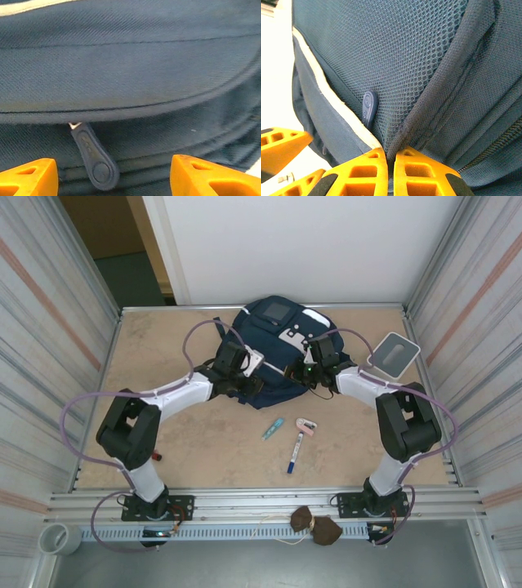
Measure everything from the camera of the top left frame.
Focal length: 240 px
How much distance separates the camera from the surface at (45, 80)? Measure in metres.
Maybe 0.09 m.
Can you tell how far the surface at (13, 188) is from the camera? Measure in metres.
I'd say 0.07 m.
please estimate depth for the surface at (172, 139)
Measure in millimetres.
Depth: 120 mm.
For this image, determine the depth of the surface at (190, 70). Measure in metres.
About 0.10 m.
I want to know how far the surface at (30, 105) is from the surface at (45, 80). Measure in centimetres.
Looks like 1 cm.
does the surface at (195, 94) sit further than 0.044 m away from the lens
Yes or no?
yes
